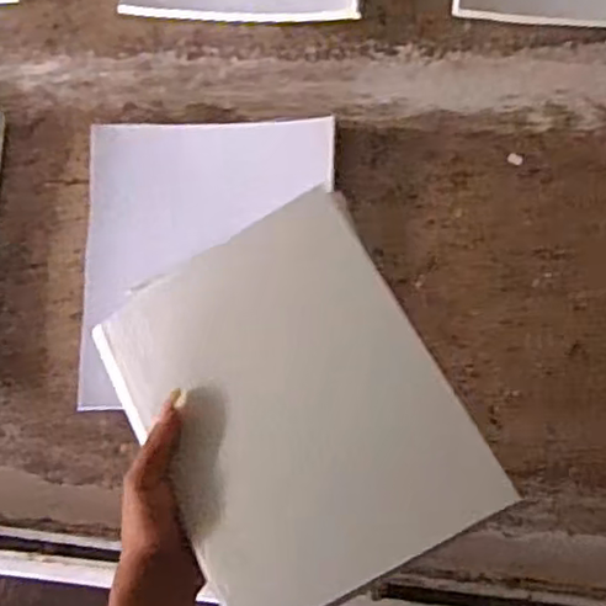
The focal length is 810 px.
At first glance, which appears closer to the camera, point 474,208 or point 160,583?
point 160,583

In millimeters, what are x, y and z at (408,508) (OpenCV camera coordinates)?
(70, 136, 523)

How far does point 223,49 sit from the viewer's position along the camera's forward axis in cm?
80.5

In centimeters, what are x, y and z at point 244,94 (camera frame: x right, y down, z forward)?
(-5.5, -19.2, 79.8)

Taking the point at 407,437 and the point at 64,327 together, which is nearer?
the point at 407,437

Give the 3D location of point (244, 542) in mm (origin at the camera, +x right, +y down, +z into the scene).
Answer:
(-40, 163, 531)

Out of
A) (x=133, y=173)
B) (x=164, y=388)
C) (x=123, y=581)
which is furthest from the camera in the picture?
(x=133, y=173)

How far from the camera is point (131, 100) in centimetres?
80.8

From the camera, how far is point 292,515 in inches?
20.85

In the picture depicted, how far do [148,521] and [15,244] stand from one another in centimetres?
35.2

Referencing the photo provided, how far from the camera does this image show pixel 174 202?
29.05 inches

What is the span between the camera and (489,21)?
778 mm

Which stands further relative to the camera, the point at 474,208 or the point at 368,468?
the point at 474,208

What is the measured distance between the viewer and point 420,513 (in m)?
0.520

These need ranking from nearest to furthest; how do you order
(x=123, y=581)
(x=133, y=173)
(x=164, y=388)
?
(x=123, y=581) → (x=164, y=388) → (x=133, y=173)

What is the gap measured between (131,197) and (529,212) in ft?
1.164

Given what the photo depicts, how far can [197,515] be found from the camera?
549 mm

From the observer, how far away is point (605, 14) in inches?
30.22

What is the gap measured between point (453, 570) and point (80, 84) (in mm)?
575

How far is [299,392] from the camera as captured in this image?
567 millimetres

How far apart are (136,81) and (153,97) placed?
0.024 metres

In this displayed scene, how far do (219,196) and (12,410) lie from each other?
277 mm

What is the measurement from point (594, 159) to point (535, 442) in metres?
0.256
